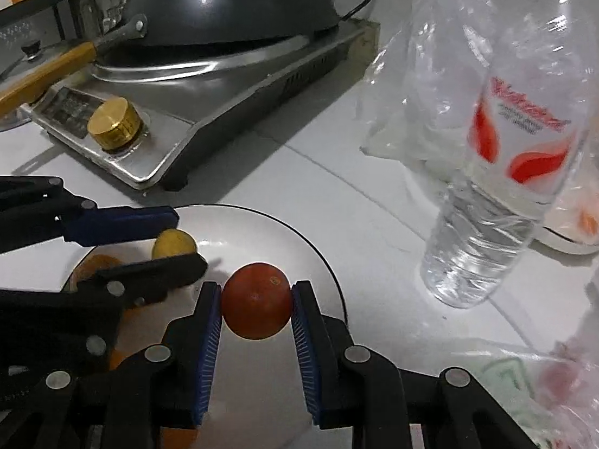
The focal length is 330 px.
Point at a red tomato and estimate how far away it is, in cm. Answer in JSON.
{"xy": [255, 299], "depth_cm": 10.8}
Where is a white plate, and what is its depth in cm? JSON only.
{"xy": [258, 412], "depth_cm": 15.2}
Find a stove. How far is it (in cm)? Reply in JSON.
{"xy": [195, 98], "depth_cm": 26.0}
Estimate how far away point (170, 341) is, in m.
0.086
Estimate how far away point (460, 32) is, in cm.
16.5
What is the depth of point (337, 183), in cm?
29.2
